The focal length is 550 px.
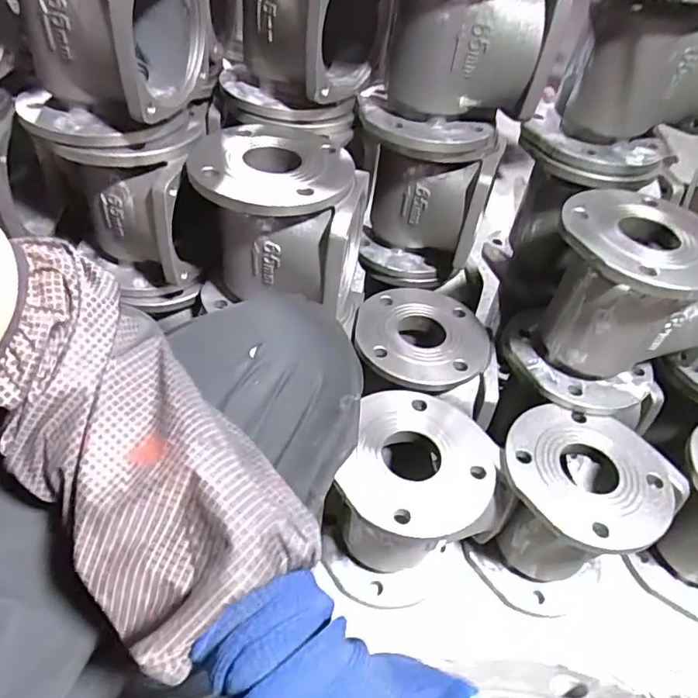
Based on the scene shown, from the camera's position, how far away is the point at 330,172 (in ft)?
1.951

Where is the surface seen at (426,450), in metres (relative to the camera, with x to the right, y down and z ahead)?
(0.091, 0.120, 0.652)

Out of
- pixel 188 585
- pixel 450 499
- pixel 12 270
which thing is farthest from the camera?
pixel 450 499

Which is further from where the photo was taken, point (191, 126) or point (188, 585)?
point (191, 126)

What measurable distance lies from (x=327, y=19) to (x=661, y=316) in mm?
492

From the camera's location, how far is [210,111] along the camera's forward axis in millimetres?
736

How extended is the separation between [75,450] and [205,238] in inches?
17.56

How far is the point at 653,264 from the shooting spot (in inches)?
21.20

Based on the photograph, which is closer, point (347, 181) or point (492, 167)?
point (347, 181)

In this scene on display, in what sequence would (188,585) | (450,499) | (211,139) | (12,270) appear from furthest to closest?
(211,139)
(450,499)
(12,270)
(188,585)

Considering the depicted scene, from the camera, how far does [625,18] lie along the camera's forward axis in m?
0.567

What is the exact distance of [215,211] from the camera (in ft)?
2.014

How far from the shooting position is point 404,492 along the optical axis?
56.4 cm

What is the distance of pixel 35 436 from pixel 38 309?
0.058m

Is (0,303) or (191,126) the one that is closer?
(0,303)

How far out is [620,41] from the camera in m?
0.592

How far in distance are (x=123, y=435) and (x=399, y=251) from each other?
61.6cm

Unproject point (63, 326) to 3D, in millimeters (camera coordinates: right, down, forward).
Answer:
(-131, -10, 252)

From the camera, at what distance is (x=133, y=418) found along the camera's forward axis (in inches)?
9.94

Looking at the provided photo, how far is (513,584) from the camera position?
70.1cm

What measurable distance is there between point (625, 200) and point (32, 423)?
599mm

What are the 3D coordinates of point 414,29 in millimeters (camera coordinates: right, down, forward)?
(71, -346, 597)

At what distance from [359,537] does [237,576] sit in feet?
1.449
